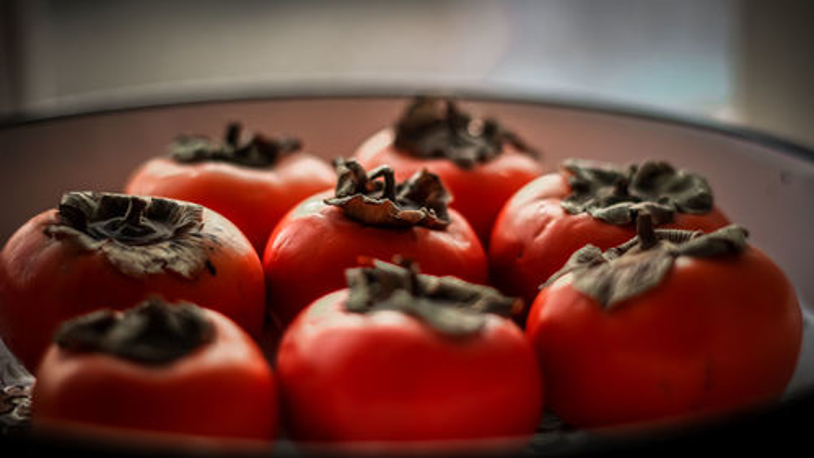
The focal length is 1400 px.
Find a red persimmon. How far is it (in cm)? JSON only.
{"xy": [666, 331], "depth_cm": 38.1}
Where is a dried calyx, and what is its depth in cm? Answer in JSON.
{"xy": [643, 259], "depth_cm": 40.0}
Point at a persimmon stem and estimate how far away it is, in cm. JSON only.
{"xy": [139, 331], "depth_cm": 35.9}
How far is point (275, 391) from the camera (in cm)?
37.3
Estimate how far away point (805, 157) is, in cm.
48.1
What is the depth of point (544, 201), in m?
0.47
